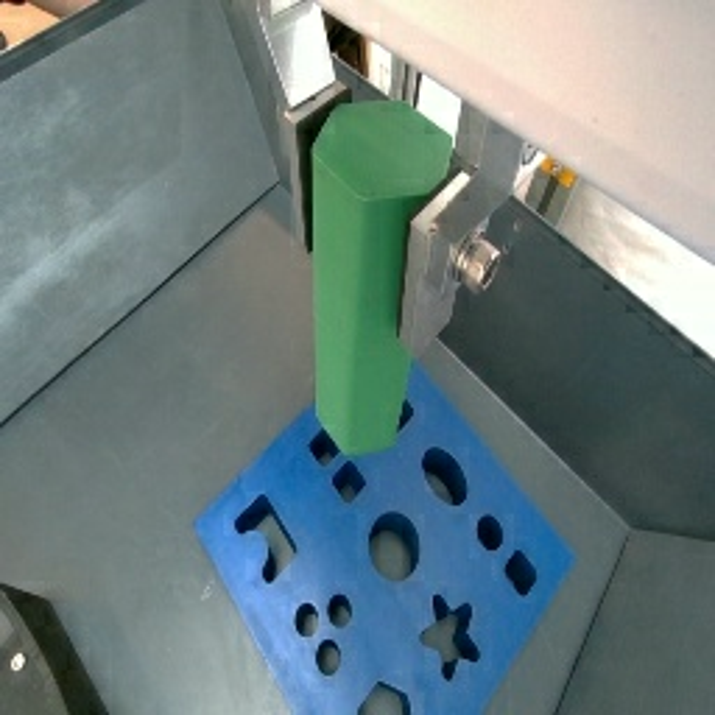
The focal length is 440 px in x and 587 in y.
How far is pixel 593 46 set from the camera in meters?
0.062

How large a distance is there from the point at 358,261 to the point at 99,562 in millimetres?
393

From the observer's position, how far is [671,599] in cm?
35.6

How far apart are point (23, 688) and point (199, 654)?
13.7cm

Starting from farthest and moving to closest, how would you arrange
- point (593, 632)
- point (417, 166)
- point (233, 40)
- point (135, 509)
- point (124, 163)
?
point (233, 40)
point (124, 163)
point (135, 509)
point (593, 632)
point (417, 166)

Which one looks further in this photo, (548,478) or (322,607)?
(548,478)

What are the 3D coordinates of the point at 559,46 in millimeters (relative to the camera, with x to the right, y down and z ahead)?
(32, -35, 65)

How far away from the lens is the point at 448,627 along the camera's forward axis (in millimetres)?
379

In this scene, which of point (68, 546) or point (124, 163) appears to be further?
point (124, 163)

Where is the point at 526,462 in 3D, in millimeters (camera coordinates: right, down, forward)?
(181, 80, 444)

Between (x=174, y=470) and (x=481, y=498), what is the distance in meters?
0.294

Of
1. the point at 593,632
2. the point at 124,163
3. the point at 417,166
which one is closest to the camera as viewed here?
the point at 417,166

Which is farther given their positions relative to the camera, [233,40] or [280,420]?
[233,40]

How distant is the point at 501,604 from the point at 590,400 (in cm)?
16.6

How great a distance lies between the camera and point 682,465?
363mm

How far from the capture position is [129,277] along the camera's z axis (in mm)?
493

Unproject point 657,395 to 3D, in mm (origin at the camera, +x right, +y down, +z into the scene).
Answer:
(255, 23, 358)

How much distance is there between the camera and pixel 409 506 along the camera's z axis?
374 mm

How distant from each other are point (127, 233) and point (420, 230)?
476 millimetres

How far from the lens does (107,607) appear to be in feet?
1.250

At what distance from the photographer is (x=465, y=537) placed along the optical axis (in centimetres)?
36.5

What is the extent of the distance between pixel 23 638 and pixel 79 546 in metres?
0.085

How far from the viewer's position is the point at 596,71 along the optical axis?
0.063 metres
